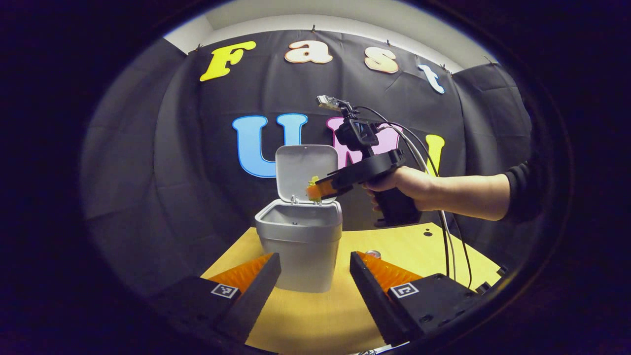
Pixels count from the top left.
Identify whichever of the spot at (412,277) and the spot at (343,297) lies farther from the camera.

The spot at (343,297)

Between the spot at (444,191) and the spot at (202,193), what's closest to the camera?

The spot at (444,191)

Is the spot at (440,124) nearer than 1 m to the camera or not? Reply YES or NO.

YES

